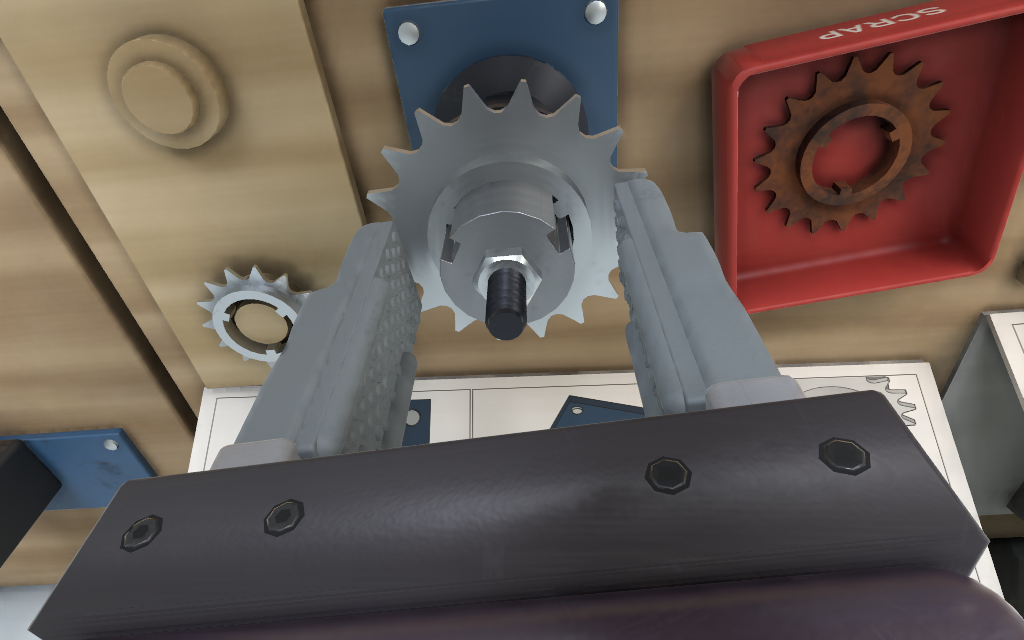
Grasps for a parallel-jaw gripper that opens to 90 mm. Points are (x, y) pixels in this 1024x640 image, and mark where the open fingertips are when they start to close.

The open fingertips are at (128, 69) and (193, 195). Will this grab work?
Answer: No

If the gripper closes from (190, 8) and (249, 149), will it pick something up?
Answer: No

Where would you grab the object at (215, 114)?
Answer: [[107, 10], [230, 161]]

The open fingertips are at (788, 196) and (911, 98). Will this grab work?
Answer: Yes

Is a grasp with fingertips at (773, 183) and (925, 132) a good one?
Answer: Yes

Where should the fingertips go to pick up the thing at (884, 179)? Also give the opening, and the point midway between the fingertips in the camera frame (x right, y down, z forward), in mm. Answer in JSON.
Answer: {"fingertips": [[786, 211], [914, 82]], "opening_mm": 67, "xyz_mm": [146, -74, 249]}

